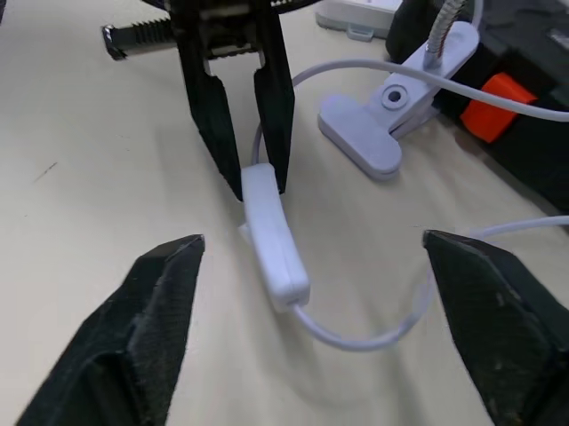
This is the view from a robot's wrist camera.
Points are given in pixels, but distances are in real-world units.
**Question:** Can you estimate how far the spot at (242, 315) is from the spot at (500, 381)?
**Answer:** The spot at (500, 381) and the spot at (242, 315) are 12.9cm apart.

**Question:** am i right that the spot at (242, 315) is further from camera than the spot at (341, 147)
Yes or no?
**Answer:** no

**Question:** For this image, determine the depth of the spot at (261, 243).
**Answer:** Looking through the camera, the spot at (261, 243) is about 12.3cm away.

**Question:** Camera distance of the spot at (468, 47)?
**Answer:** The estimated depth of the spot at (468, 47) from the camera is 24.2cm.

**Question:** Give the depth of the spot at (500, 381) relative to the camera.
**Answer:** In this image, the depth of the spot at (500, 381) is roughly 6.8cm.

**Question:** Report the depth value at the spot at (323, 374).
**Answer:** From the viewpoint of this photo, the spot at (323, 374) is 17.0cm away.

